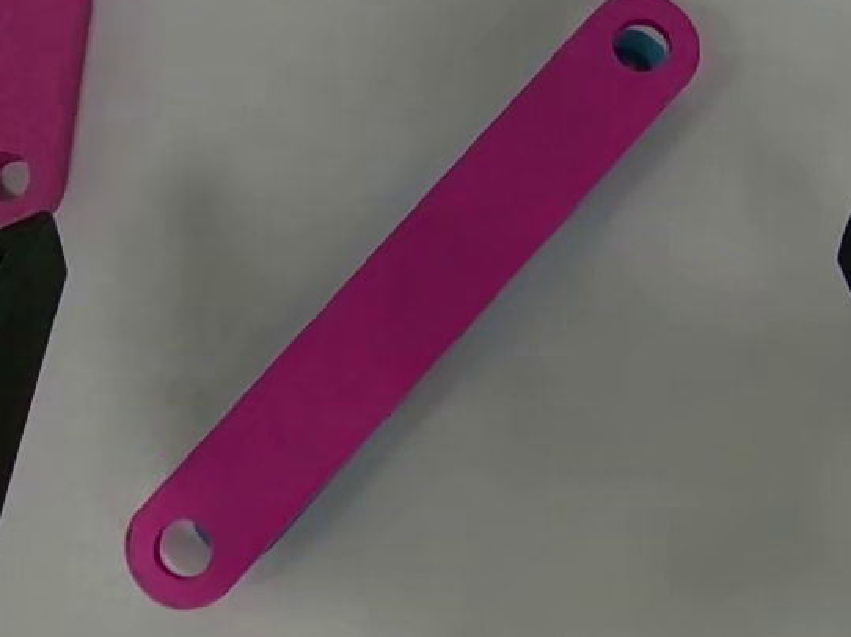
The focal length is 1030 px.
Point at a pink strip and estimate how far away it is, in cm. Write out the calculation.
Pixel: (341, 375)
Edges: (146, 590), (675, 8)
Size in the image = √((675 − 146)² + (590 − 8)²) = 786 px
True size ≈ 13.0 cm
Depth = focal length × true size / size in the image = 1030 × 13.0 / 786 = 17.0 cm
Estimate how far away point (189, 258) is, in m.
0.185
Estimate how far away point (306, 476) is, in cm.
16.5
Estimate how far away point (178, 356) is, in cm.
18.3
